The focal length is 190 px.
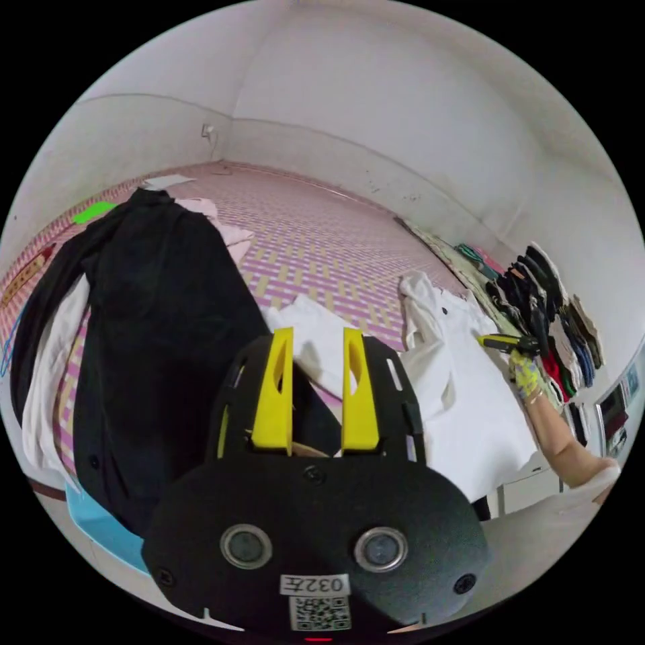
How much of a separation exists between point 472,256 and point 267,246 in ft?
7.690

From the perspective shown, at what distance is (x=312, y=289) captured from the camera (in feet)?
1.256

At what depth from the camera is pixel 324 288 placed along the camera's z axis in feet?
1.312

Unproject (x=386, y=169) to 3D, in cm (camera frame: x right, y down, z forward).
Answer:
(61.3, -160.8, 144.1)

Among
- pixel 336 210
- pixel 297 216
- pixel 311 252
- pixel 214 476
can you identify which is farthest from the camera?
pixel 336 210

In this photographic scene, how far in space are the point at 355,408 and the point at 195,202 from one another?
0.763 m

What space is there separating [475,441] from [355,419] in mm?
375

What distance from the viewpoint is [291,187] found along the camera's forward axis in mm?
1145

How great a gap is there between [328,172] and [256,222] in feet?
5.178

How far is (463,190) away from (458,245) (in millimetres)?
732

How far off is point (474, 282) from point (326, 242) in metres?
1.136

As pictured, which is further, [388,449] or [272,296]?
[272,296]

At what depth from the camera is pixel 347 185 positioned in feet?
5.277

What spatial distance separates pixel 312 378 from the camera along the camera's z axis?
0.247 meters

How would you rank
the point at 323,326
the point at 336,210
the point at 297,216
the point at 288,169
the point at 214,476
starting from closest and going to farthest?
the point at 214,476 → the point at 323,326 → the point at 297,216 → the point at 336,210 → the point at 288,169

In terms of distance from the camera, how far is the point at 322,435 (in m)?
0.187

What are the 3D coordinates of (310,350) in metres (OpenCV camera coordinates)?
(-0.022, 0.030, 0.279)

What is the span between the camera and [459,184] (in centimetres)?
139.9

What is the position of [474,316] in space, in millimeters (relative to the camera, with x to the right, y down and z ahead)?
(590, -55, 618)

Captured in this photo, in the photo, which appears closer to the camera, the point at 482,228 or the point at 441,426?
the point at 441,426

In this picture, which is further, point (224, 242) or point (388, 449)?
point (224, 242)

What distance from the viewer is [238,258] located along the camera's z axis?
1.178ft

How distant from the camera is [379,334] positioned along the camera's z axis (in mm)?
362
